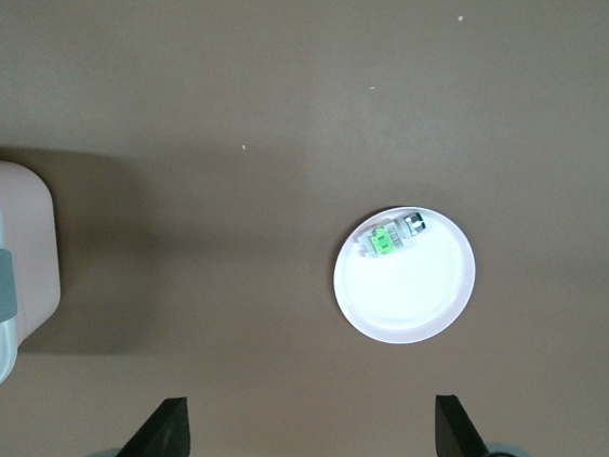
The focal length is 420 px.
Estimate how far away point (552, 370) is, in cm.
61.2
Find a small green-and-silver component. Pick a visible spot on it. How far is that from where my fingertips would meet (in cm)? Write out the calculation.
Where the fingertips would meet: at (312, 404), depth: about 16.4 cm
Small green-and-silver component: at (382, 239), depth: about 51.1 cm
Forward = object depth - fingertip depth = 51.1 - 16.4 = 34.7 cm
Right of the fingertips: about 6.3 cm
Down from the fingertips: about -7.4 cm
Straight-line distance = sqrt(forward^2 + right^2 + down^2) = sqrt(34.7^2 + 6.3^2 + (-7.4)^2) = 36.0 cm
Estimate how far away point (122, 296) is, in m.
0.53
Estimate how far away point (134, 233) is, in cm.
51.2
